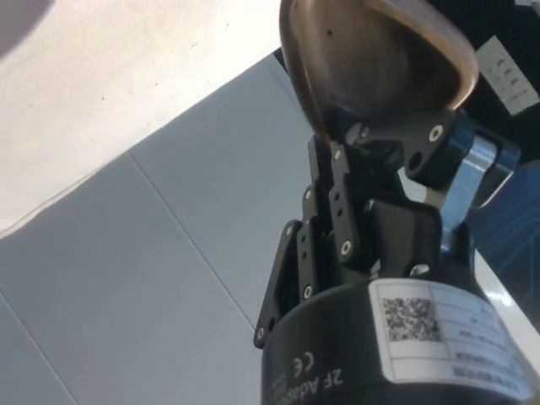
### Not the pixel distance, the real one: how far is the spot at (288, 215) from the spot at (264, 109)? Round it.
24 centimeters

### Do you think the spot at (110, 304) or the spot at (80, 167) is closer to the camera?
the spot at (80, 167)

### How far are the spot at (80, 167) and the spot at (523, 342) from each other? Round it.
137 centimeters

